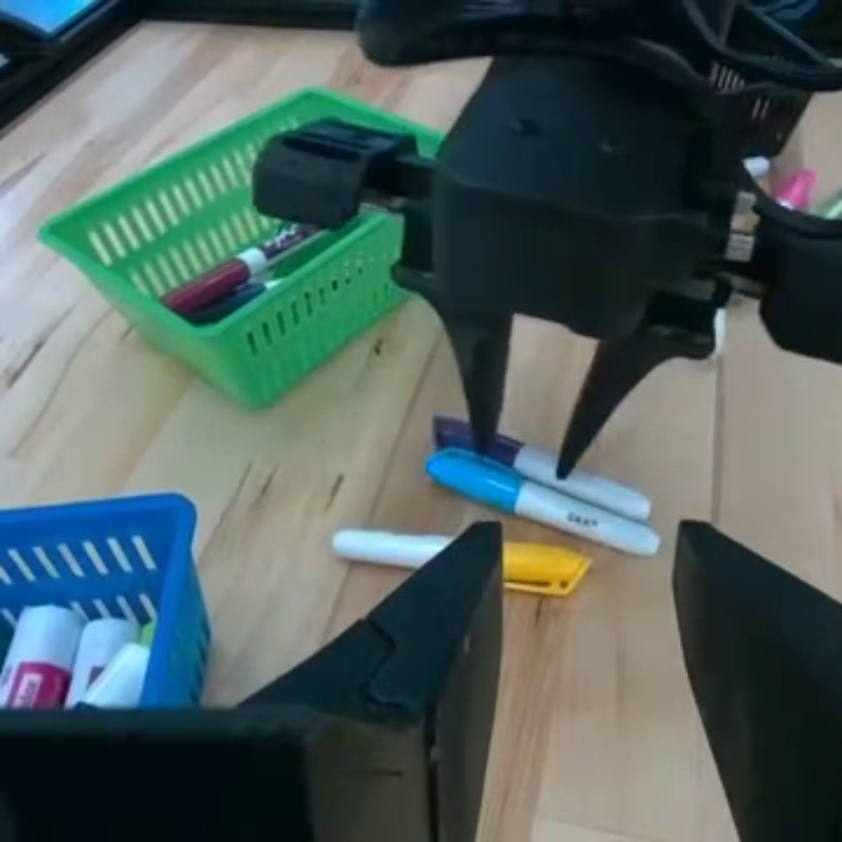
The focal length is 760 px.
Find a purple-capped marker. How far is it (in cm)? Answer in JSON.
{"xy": [532, 464], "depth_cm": 27.5}
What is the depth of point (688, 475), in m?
0.284
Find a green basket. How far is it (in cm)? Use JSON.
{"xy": [174, 221], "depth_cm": 34.2}
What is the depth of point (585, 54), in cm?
17.4
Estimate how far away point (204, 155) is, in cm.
34.2
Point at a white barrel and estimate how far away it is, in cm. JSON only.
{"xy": [47, 630], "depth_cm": 22.3}
